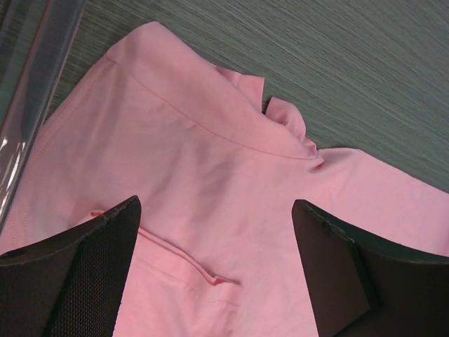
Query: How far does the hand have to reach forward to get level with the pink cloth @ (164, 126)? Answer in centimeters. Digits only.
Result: 8.9
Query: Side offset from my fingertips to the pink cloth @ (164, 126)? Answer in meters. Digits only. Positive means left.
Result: +0.045
